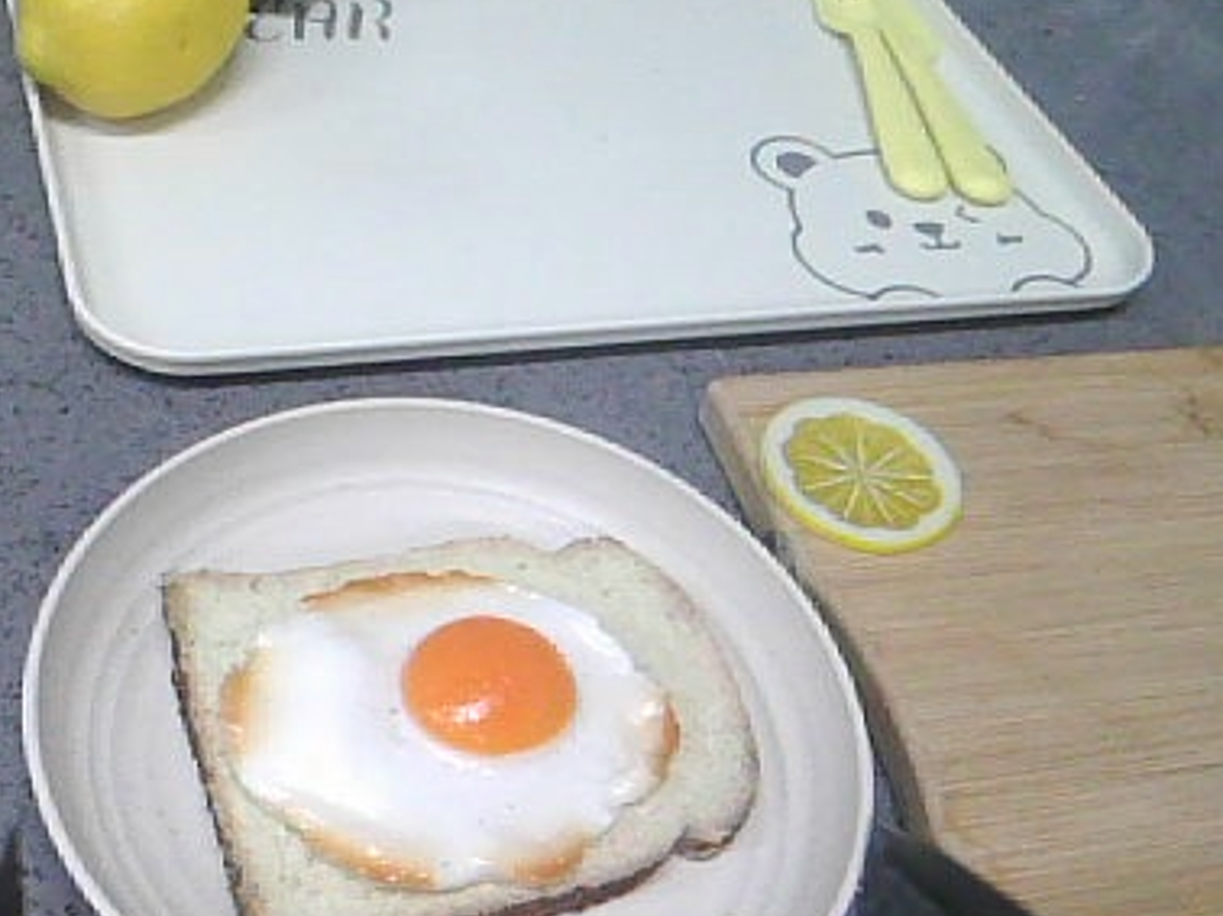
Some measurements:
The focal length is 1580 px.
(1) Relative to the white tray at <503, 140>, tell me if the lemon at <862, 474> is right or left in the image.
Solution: right
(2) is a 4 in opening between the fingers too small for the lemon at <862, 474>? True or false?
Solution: false
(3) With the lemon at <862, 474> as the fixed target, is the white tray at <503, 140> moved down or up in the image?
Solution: down
